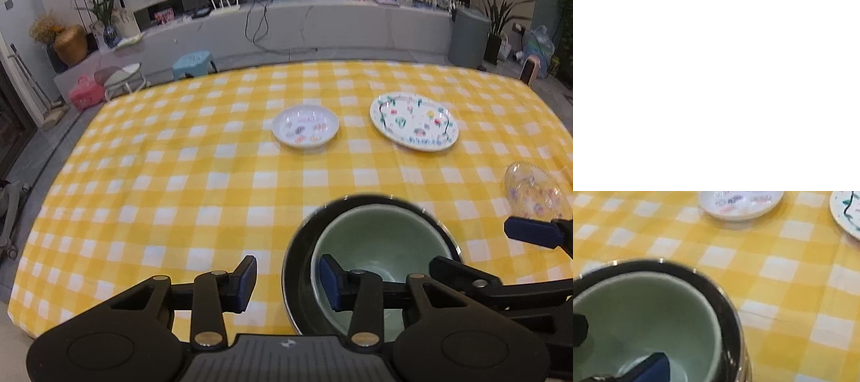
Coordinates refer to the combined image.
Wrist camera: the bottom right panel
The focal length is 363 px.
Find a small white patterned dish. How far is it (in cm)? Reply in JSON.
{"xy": [741, 194], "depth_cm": 42.0}
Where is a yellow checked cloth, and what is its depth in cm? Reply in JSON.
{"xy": [820, 297], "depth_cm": 30.3}
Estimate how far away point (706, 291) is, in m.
0.19
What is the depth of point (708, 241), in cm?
37.1
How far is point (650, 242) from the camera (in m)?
0.38
